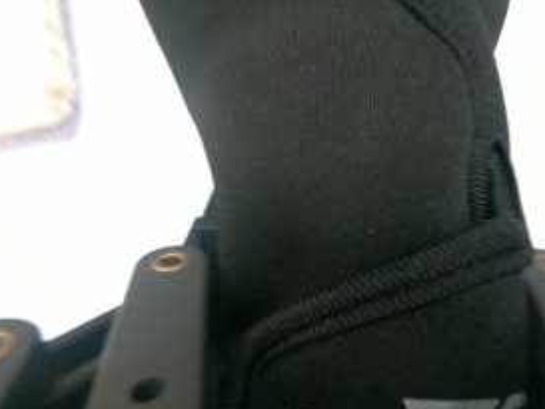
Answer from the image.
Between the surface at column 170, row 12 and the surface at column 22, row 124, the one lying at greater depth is the surface at column 22, row 124.
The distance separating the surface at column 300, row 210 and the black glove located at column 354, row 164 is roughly 1.2cm.
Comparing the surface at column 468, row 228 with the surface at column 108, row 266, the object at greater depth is the surface at column 108, row 266.
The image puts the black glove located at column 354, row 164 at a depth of 7.0cm.
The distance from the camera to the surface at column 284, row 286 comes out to 7.5cm.
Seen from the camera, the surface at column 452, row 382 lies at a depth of 6.3cm.
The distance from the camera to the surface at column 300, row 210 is 7.2cm.
